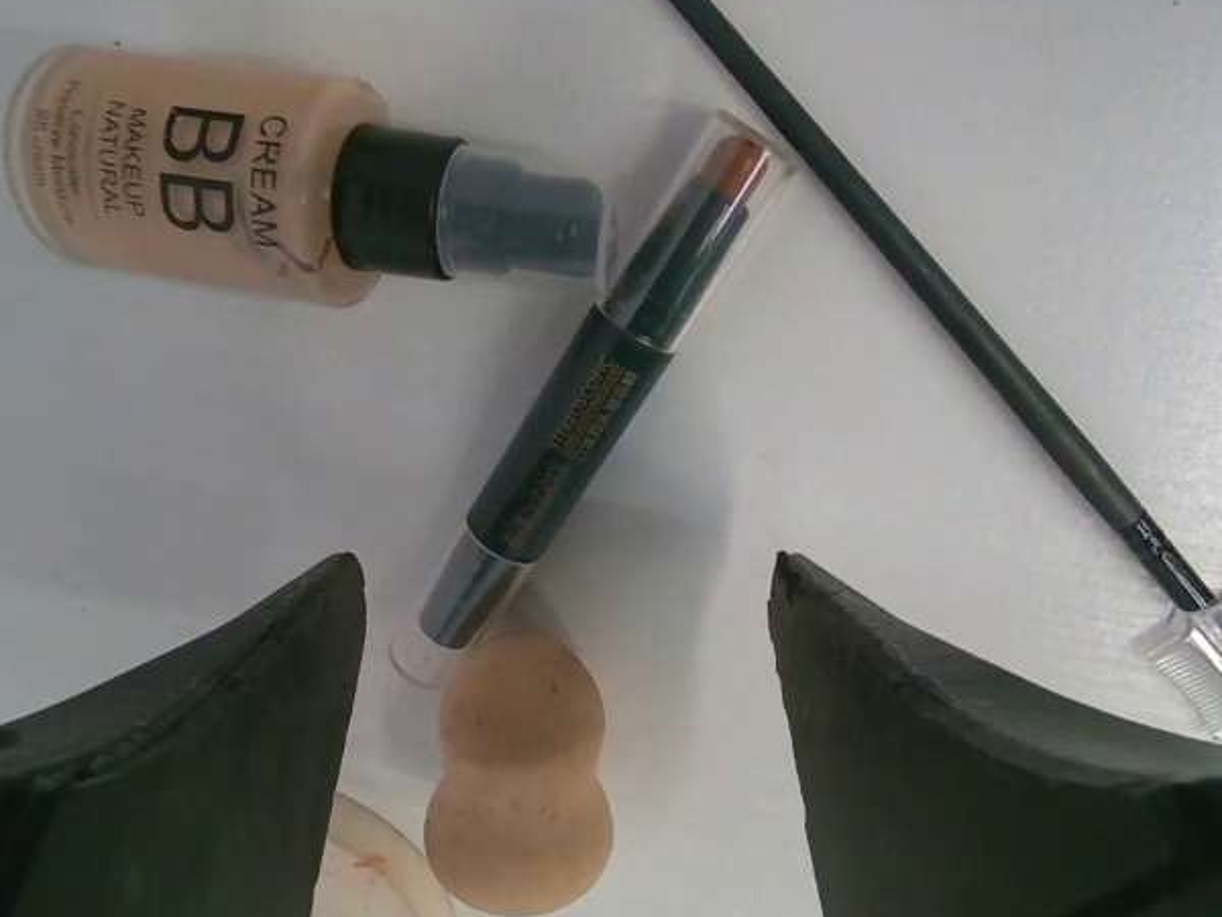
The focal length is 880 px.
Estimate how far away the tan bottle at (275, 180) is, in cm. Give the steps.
True size ≈ 9.5 cm
Endpoints: (7, 136), (610, 236)
Apparent size = √((610 − 7)² + (236 − 136)²) = 611 px
Distance from the camera = focal length × true size / apparent size = 880 × 9.5 / 611 = 13.7 cm
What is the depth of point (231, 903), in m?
0.092
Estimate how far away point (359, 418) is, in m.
0.177
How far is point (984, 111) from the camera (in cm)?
13.5
